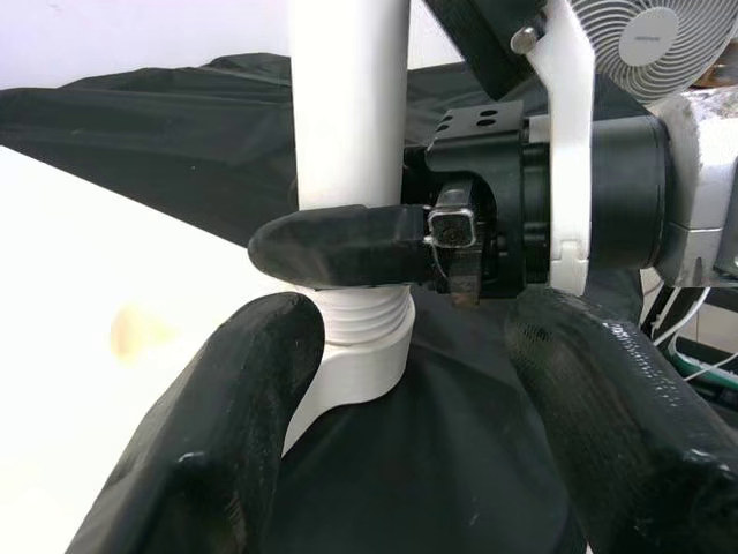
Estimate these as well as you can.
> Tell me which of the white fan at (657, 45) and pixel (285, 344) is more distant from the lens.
The white fan at (657, 45), by depth.
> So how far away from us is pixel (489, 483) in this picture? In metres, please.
About 0.195 metres from the camera.
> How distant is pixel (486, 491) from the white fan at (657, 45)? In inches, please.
About 24.2 inches.
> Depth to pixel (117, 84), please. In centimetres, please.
46.2 centimetres, roughly.
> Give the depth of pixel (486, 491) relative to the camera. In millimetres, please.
Its depth is about 192 millimetres.
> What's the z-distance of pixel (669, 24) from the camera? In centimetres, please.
Its depth is about 55.1 centimetres.
